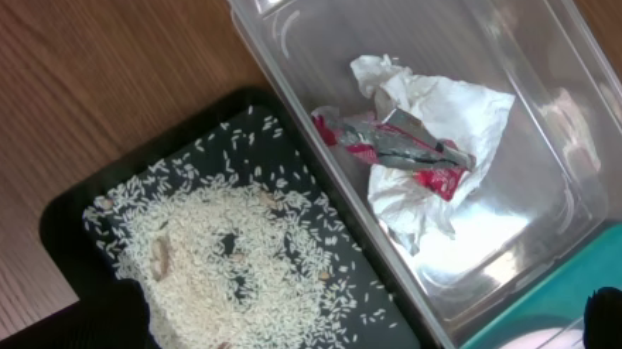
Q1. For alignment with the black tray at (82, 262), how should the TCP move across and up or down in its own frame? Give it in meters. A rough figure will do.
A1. 0.21 m to the left, then 0.16 m down

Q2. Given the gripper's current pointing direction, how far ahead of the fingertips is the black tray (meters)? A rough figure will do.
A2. Approximately 0.19 m

